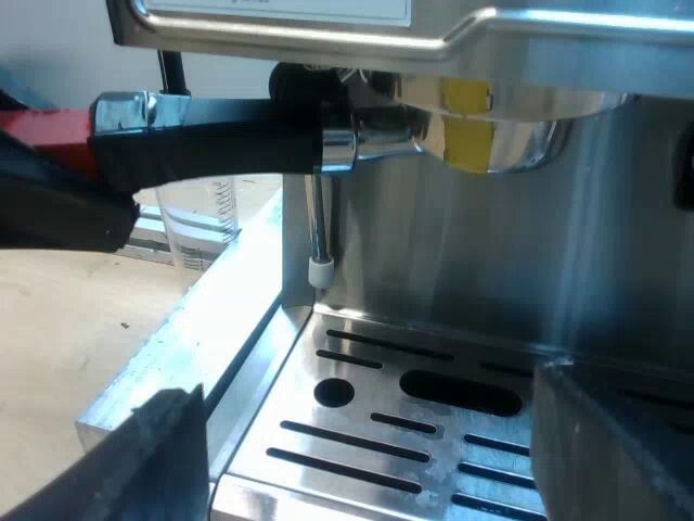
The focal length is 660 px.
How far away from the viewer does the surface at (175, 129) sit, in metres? 0.203 metres
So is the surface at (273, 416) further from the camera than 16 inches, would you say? no
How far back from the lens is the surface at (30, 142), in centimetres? 20.7 centimetres
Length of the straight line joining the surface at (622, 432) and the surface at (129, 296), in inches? 16.6 inches
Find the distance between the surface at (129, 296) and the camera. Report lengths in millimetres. 461 millimetres
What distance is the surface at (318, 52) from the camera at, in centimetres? 16.5 centimetres
